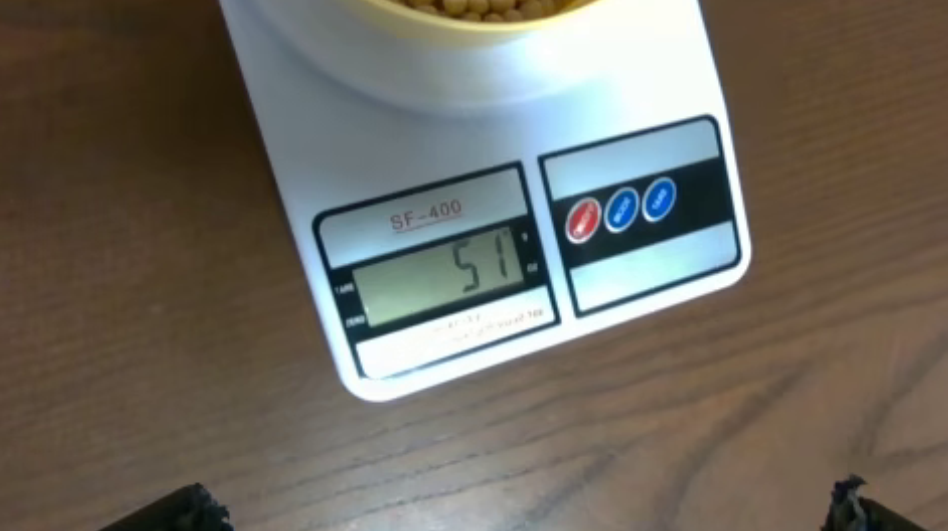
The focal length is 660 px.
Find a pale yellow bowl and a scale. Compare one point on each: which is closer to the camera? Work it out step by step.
Pale yellow bowl: at (451, 33), depth ≈ 14.8 cm
Scale: at (510, 180), depth ≈ 20.9 cm
Comparison: 14.8 < 20.9
Answer: pale yellow bowl
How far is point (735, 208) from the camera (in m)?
0.235
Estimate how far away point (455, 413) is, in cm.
22.8
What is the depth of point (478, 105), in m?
0.200
